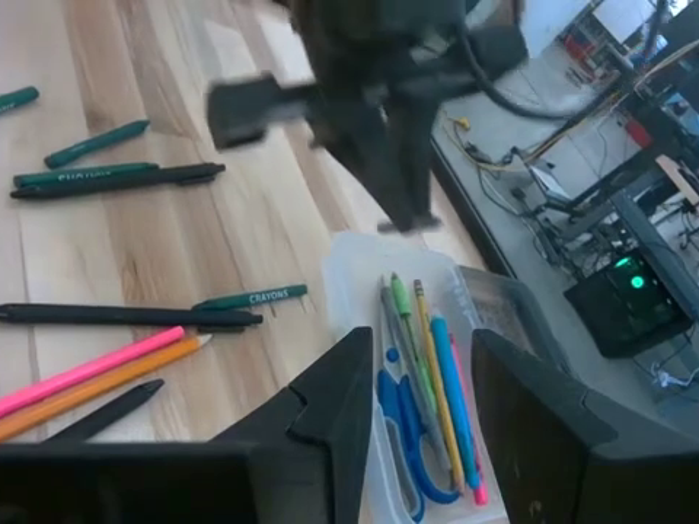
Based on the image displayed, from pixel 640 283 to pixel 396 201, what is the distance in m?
2.850

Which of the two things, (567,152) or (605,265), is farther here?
(567,152)

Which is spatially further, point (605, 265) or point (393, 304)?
point (605, 265)

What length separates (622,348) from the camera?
2598mm

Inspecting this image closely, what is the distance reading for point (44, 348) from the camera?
236mm

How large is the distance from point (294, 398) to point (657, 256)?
9.924 feet

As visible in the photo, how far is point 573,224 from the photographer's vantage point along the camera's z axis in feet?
10.523

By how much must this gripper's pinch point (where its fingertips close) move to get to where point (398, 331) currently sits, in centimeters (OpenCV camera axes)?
(2.2, 3.6, 27.0)

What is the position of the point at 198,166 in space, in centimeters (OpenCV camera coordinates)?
(-11.2, -7.1, 35.9)

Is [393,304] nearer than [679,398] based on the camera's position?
Yes

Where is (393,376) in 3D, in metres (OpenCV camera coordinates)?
(0.033, 0.084, 0.347)

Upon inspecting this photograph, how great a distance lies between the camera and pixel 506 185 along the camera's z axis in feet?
10.884

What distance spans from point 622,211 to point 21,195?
10.197 ft

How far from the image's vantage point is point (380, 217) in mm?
471

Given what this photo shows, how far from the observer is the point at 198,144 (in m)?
0.383

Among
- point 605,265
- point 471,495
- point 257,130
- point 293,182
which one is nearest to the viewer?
point 257,130

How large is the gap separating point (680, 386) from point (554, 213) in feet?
4.516

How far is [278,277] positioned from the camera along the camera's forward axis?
351mm

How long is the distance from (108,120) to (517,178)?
3456mm

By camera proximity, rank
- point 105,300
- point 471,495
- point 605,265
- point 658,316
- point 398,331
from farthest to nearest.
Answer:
point 605,265
point 658,316
point 398,331
point 471,495
point 105,300

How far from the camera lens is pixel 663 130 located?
281.4 centimetres

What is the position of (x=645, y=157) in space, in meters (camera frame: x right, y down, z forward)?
(1.930, -0.679, 2.948)

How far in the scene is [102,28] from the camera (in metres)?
0.395

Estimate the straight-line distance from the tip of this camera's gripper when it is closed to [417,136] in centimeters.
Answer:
17.1

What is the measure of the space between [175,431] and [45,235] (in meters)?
0.130

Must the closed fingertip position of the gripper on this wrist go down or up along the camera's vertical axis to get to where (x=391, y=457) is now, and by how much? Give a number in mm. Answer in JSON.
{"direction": "down", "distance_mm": 95}

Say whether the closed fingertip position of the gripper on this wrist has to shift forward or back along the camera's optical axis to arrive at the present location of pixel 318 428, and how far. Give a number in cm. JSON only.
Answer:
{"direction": "back", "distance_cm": 4.6}
